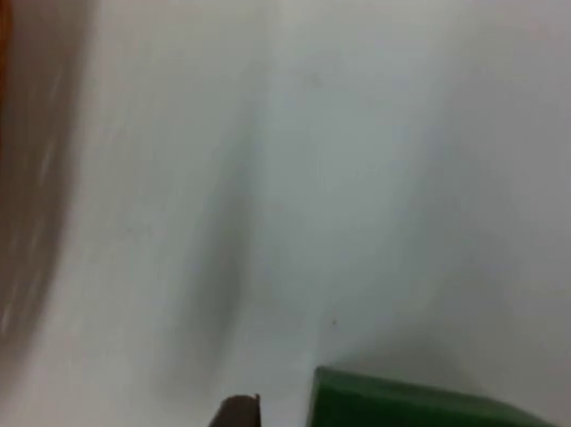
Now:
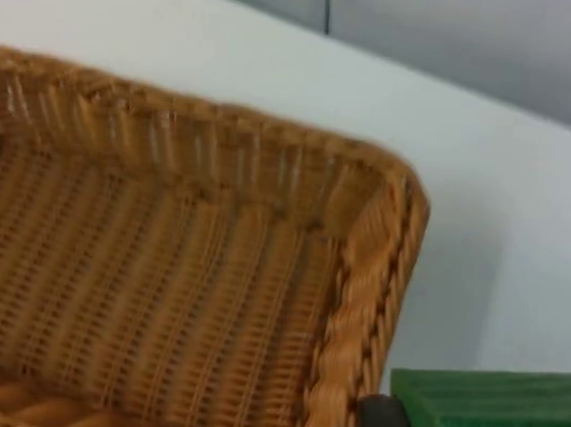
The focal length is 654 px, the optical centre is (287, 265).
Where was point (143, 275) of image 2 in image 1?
out of view
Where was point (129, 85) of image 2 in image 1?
out of view
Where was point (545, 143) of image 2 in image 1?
out of view
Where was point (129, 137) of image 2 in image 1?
out of view
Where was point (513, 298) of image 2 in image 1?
[308, 6]
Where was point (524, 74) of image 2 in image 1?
out of view
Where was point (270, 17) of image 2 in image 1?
out of view
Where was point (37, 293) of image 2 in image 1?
out of view
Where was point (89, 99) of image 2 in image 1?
out of view
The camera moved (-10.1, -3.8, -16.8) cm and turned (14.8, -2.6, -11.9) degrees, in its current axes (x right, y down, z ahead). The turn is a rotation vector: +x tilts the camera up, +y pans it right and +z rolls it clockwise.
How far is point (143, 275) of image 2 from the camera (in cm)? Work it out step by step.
Same point in image 1: out of view, so can't triangulate
Depth by eye ~ 37.1 cm
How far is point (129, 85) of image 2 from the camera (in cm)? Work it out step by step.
Same point in image 1: out of view, so can't triangulate
Depth by eye ~ 35.3 cm
